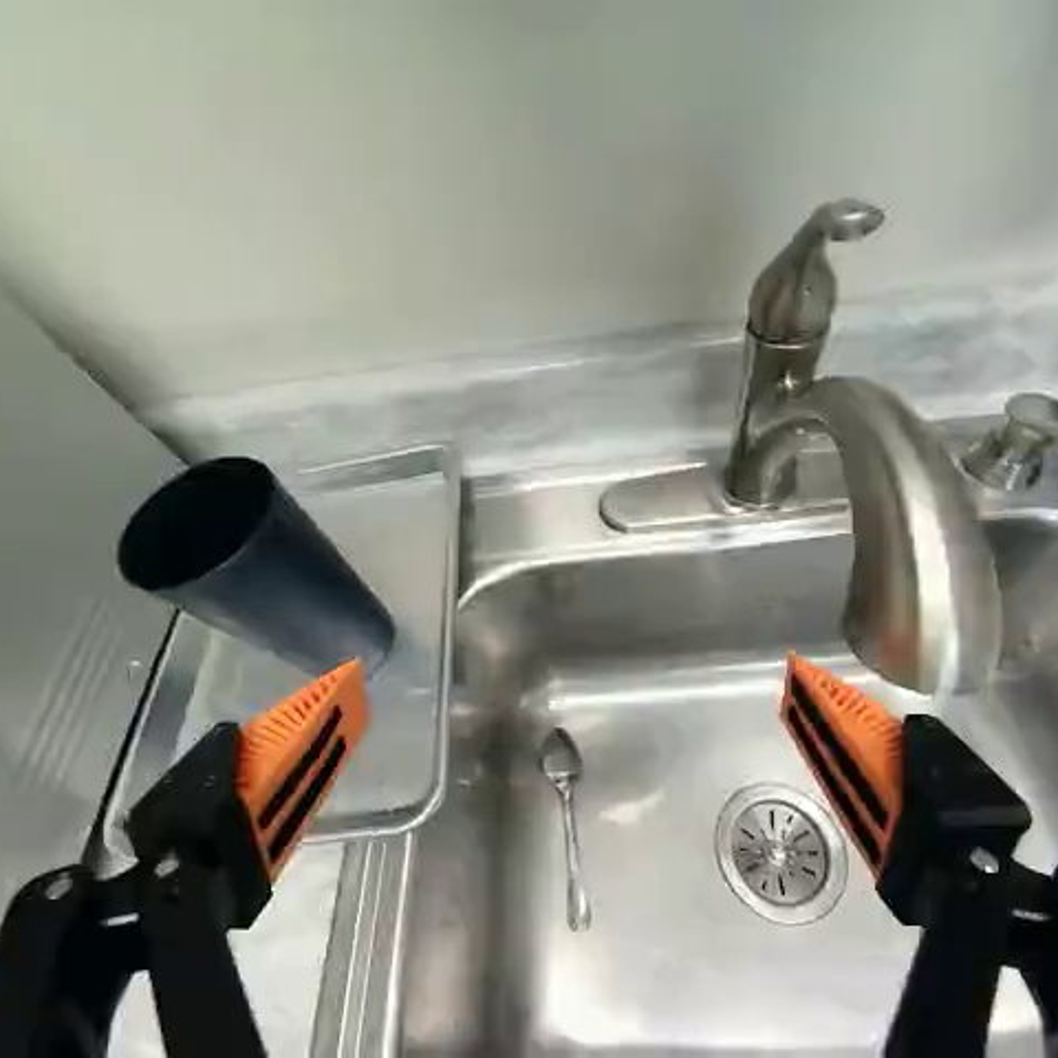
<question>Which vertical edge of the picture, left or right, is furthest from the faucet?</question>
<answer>Left.</answer>
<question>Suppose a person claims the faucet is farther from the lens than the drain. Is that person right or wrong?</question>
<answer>Wrong.</answer>
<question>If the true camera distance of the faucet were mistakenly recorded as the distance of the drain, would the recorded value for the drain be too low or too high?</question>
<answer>Too low.</answer>
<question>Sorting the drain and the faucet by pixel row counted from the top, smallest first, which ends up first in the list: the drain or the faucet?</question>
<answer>The faucet.</answer>
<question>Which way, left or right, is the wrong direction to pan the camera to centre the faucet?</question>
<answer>Left.</answer>
